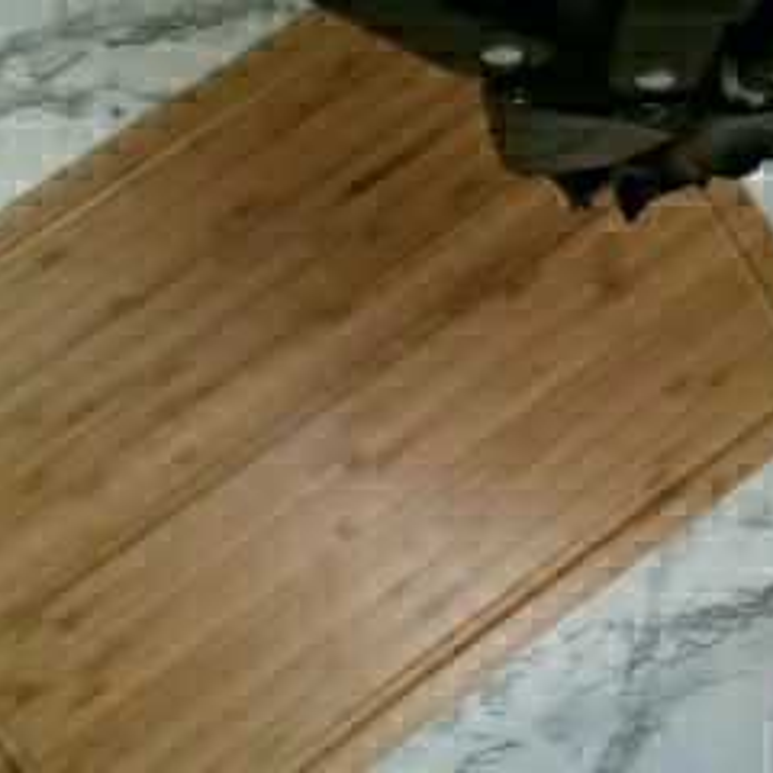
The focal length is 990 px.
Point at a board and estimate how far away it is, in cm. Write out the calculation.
Pixel: (281, 413)
Edge pixels: (126, 134), (484, 677)
Apparent size = sqrt((484 - 126)^2 + (677 - 134)^2) = 650 px
True size ≈ 29.2 cm
Distance = focal length * true size / apparent size = 990 * 29.2 / 650 = 44.5 cm
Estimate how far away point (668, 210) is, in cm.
45.8
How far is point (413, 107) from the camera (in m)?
0.461
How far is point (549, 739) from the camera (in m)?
0.444
